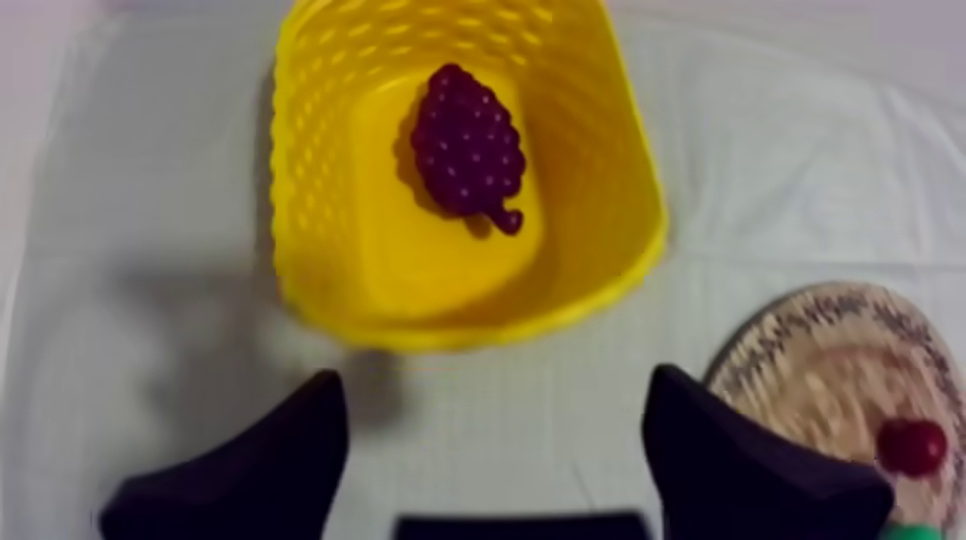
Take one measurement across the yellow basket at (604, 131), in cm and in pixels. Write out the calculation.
Real size: about 19.3 cm
Edge pixels: (272, 176), (656, 176)
Apparent size = 656 - 272 = 384 px
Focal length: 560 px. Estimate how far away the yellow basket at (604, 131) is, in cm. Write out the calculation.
Distance from the camera = focal length * real size / apparent size = 560 * 19.3 / 384 = 28.1 cm
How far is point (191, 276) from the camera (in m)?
0.35
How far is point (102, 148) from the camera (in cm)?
37.1
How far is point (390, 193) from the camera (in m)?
0.38
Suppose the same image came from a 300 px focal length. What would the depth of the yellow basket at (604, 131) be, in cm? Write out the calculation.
Distance from the camera = focal length * real size / apparent size = 300 * 19.3 / 384 = 15.1 cm
